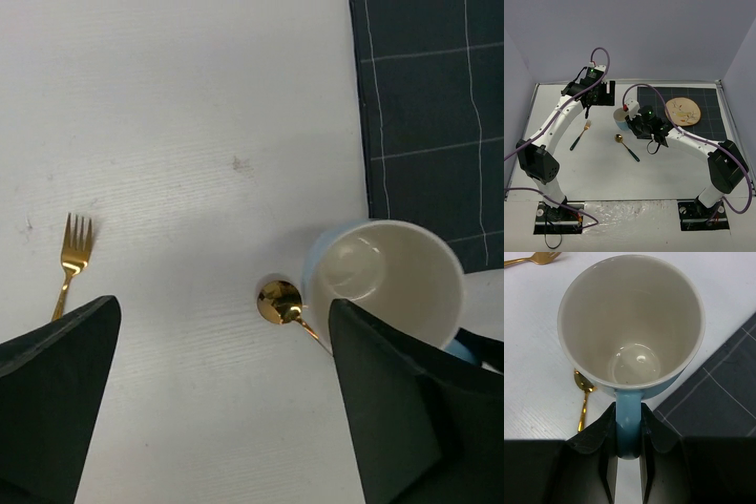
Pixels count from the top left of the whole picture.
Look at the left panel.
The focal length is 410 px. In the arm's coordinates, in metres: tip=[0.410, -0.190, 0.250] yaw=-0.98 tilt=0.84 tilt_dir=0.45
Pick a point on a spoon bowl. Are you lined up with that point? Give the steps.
Spoon bowl: pixel (277, 301)
Where the gripper would land, going straight down: (197, 263)
Error right in the image ≈ 0.070 m
Error up in the image ≈ -0.034 m
Image right, in the arm's axes = (cos(yaw), sin(yaw)) = (cos(-0.98), sin(-0.98)) = (0.557, -0.830)
Image up, in the arm's axes = (-sin(yaw), cos(yaw)) = (0.830, 0.557)
Move = error right × image right + error up × image up = 0.070 × (0.557, -0.830) + (-0.034) × (0.830, 0.557) = (0.011, -0.077) m
Goal = tip + move = (0.410, -0.190) + (0.011, -0.077) = (0.421, -0.267) m
Length of the move = √(0.011² + (-0.077)²) = 0.078 m
Lined up (within 0.02 m)? 0.078 ≥ 0.02, so no
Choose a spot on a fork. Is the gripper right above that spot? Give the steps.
Fork: pixel (75, 247)
Where the gripper would land, going straight down: (197, 263)
Error right in the image ≈ -0.105 m
Error up in the image ≈ 0.015 m
Image right, in the arm's axes = (cos(yaw), sin(yaw)) = (cos(-0.98), sin(-0.98)) = (0.557, -0.830)
Image up, in the arm's axes = (-sin(yaw), cos(yaw)) = (0.830, 0.557)
Move = error right × image right + error up × image up = -0.105 × (0.557, -0.830) + 0.015 × (0.830, 0.557) = (-0.046, 0.096) m
Goal = tip + move = (0.410, -0.190) + (-0.046, 0.096) = (0.364, -0.094) m
Length of the move = √((-0.046)² + 0.096²) = 0.106 m
Lined up (within 0.02 m)? 0.106 ≥ 0.02, so no
